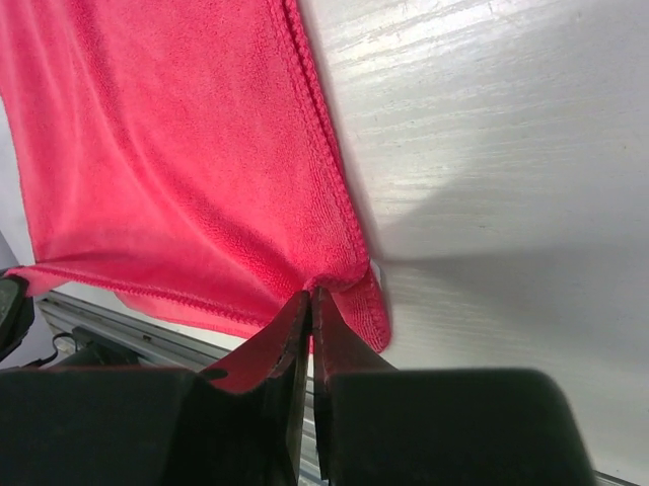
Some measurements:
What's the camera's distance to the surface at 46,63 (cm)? 27 centimetres.
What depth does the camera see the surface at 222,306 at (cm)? 22 centimetres.
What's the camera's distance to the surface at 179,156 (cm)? 21 centimetres.
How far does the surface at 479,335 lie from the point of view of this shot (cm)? 15 centimetres.
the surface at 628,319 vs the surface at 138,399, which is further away The surface at 628,319.
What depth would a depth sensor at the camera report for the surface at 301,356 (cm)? 8 centimetres.
